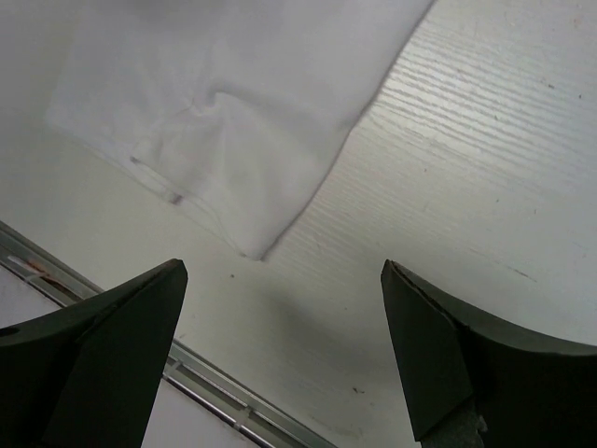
<question>Would the hand remain short of the white cloth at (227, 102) following a 50 millimeters forward move along its axis? Write 1 for yes and 0 for no.</question>
<answer>1</answer>
<question>The white cloth right of the gripper? Write 1 for yes and 0 for no.</question>
<answer>0</answer>
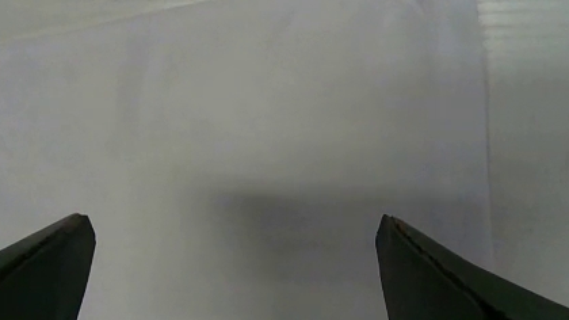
<question>Would the hand remain short of the white cloth at (236, 138) following a 130 millimeters forward move along its axis? Write 1 for yes and 0 for no.</question>
<answer>0</answer>
